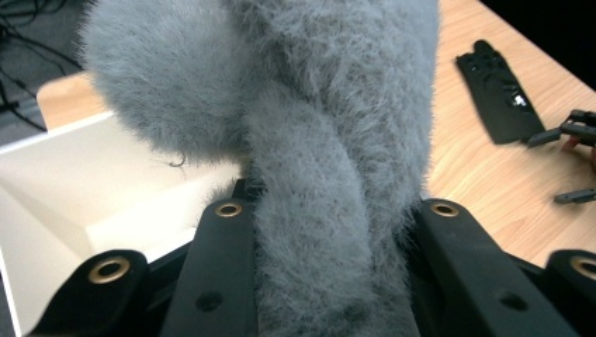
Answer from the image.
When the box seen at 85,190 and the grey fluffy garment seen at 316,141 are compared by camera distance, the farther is the box.
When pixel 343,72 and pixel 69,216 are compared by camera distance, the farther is pixel 69,216.
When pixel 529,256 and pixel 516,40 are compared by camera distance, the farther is pixel 516,40.
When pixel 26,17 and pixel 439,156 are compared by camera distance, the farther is pixel 26,17.
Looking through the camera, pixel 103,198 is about 297mm away.
